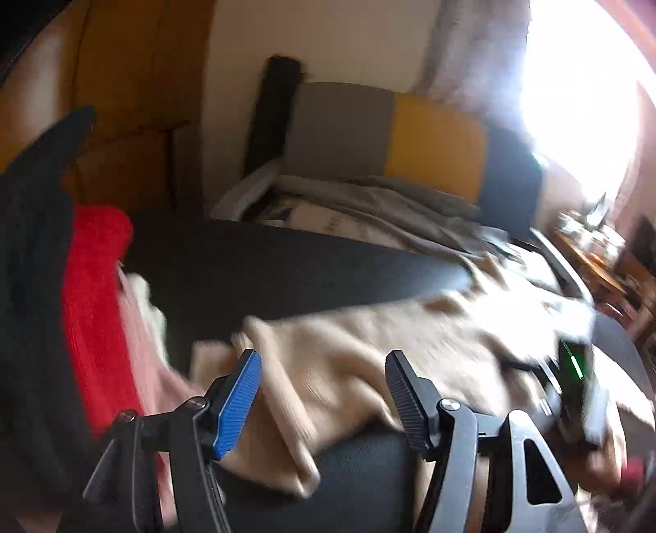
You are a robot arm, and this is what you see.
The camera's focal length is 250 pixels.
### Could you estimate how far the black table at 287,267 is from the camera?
37 centimetres.

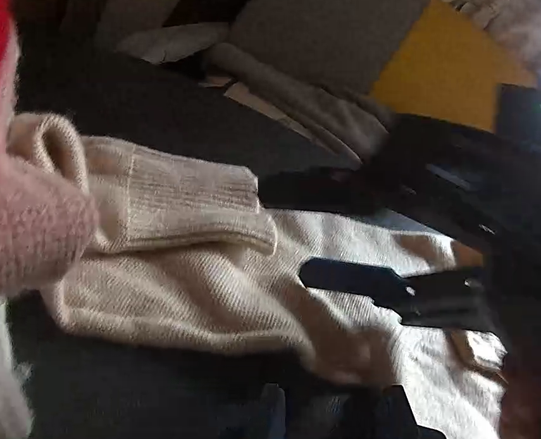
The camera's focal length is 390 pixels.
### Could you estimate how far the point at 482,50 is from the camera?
86 centimetres.

